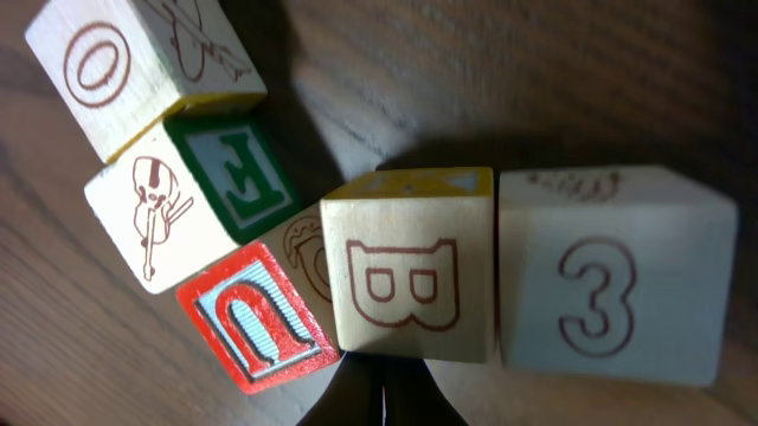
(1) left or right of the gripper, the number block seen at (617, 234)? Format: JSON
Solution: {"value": "right"}
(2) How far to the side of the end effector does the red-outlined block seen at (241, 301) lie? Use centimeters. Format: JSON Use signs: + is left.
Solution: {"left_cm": 2.9}
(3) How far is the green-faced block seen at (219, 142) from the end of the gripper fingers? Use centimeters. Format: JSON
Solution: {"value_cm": 6.2}
